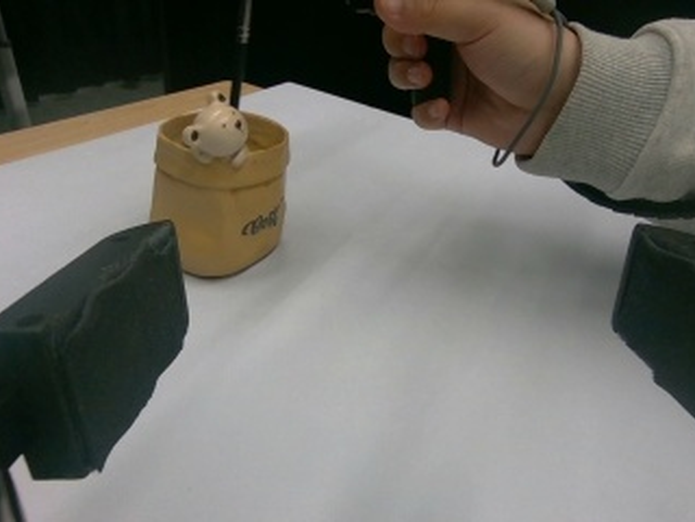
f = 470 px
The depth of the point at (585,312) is 31.1 centimeters.
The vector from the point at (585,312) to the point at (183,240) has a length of 26.1 centimeters.
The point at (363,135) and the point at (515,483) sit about 40.8 centimeters from each other.
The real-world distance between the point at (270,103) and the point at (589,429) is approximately 49.3 centimeters.
